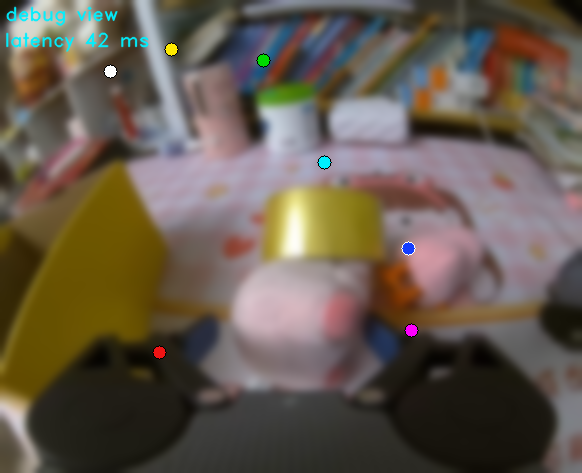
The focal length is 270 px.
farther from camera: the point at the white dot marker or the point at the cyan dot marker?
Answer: the point at the white dot marker
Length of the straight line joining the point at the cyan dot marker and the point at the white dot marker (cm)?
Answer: roughly 85 cm
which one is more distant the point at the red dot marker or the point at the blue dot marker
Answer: the point at the blue dot marker
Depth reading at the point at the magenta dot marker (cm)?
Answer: roughly 18 cm
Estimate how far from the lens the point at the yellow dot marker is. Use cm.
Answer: roughly 40 cm
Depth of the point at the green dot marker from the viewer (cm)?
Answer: roughly 44 cm
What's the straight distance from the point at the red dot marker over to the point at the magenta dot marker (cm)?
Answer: roughly 17 cm
